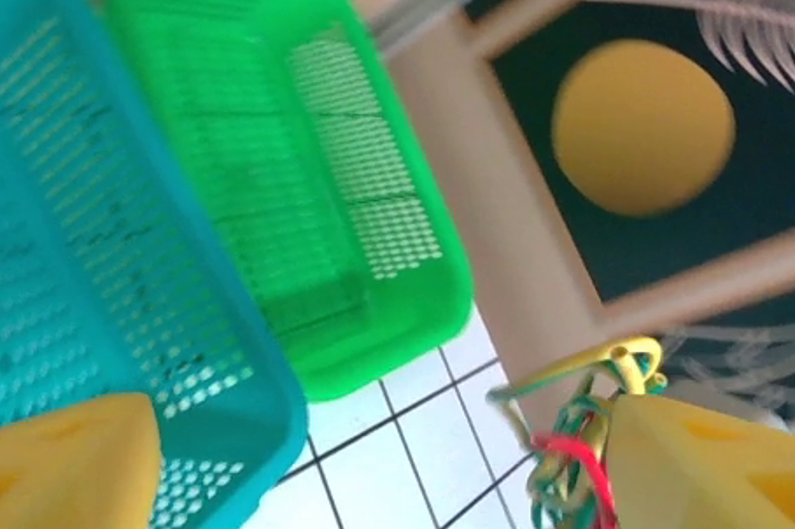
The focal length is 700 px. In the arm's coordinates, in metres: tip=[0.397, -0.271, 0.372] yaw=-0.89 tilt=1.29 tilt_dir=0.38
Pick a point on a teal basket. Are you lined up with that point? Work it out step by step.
Teal basket: pixel (20, 258)
Where the gripper would land if lowered straight down: below the picture
Error right in the picture ≈ 0.032 m
Error up in the picture ≈ 0.200 m
Picture right, in the arm's axes = (cos(yaw), sin(yaw)) = (cos(-0.89), sin(-0.89)) = (0.629, -0.777)
Picture up, in the arm's axes = (-sin(yaw), cos(yaw)) = (0.777, 0.629)
Move = error right × picture right + error up × picture up = 0.032 × (0.629, -0.777) + 0.200 × (0.777, 0.629) = (0.176, 0.101) m
Goal = tip + move = (0.397, -0.271) + (0.176, 0.101) = (0.573, -0.170) m
Distance to move = √(0.176² + 0.101²) = 0.203 m
Lined up (within 0.02 m)? 0.203 ≥ 0.02, so no
